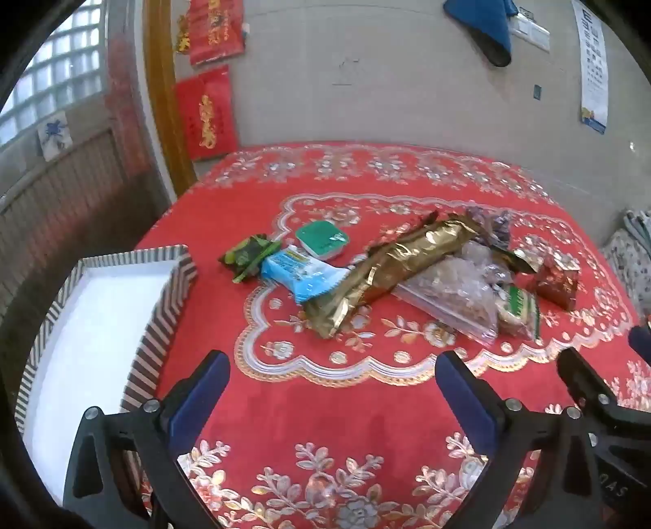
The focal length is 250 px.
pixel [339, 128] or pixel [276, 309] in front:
Pixel [276, 309]
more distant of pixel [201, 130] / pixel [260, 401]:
Pixel [201, 130]
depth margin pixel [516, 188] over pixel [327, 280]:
219 millimeters
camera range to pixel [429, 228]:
211 millimeters
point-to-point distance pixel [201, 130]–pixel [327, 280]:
640 millimeters
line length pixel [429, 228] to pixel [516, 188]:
420 millimeters
